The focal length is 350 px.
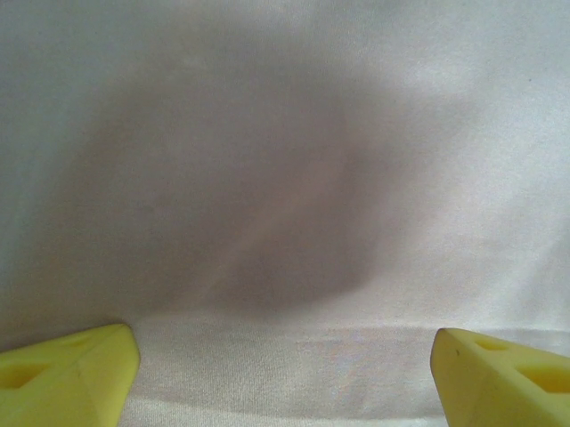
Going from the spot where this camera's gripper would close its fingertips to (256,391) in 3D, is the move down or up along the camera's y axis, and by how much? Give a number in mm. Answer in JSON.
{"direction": "down", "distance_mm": 22}

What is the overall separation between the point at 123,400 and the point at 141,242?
4.1 centimetres

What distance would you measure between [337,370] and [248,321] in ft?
0.130

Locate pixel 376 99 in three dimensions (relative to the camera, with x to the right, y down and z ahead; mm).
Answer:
(31, -38, 112)

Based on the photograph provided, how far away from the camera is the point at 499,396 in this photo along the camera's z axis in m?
0.067

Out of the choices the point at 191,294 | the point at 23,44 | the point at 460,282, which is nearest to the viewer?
the point at 23,44

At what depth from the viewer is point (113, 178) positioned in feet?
0.288

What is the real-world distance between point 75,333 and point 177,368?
0.096 ft

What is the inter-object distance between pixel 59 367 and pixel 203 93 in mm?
71

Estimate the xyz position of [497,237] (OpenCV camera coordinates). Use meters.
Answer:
(0.079, 0.007, 0.125)

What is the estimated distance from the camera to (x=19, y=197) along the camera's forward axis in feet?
0.265

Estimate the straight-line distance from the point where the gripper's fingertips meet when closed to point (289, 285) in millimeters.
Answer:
21

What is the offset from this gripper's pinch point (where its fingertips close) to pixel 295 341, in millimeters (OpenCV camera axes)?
(4, 6, 20)

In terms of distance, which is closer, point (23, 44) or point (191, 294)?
point (23, 44)

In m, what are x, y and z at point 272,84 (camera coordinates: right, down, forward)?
(-0.002, -0.038, 0.100)

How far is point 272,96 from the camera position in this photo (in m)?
0.101

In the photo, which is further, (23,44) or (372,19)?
(372,19)

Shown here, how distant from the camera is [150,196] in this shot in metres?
0.092

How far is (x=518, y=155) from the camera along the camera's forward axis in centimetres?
12.1

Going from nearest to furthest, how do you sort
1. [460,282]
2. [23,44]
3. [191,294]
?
[23,44], [191,294], [460,282]

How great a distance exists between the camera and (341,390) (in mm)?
124

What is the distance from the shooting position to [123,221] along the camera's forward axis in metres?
0.090

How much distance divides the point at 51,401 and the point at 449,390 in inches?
3.44

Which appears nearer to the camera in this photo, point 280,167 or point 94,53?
point 94,53

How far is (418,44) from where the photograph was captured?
111 mm

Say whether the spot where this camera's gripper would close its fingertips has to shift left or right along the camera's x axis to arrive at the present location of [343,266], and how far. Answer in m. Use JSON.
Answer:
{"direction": "right", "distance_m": 0.021}
